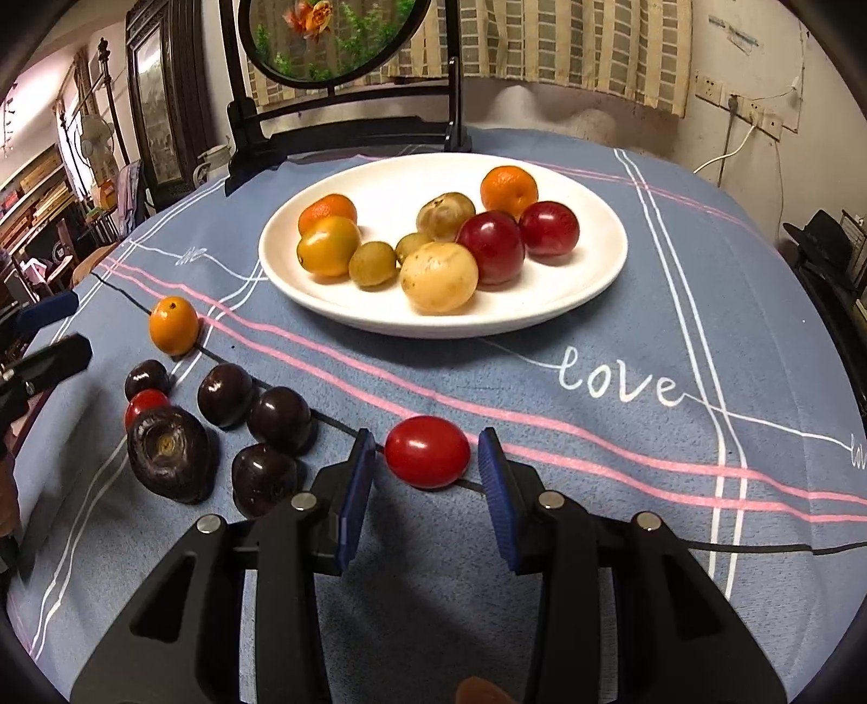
The red tomato less wide than 1 centimeter? True or false? False
please estimate depth for the red tomato
I need it in centimetres. 11.0 centimeters
